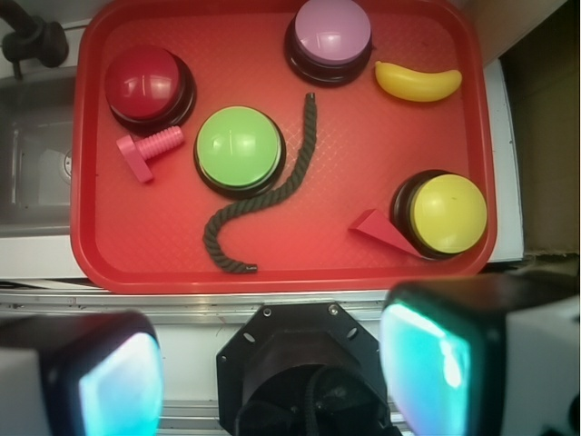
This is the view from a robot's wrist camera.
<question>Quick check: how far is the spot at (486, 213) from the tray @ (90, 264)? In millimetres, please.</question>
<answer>Somewhere around 372mm.</answer>
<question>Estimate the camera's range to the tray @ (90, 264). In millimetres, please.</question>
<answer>277mm, roughly.</answer>
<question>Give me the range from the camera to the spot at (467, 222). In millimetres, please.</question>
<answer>Looks like 257mm.</answer>
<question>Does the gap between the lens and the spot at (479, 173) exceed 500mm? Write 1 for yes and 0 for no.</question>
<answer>0</answer>
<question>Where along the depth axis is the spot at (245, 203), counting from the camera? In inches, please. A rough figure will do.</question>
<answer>The depth is 11in.</answer>
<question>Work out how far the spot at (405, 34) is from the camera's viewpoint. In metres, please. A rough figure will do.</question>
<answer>The camera is 0.31m from the spot at (405, 34).</answer>
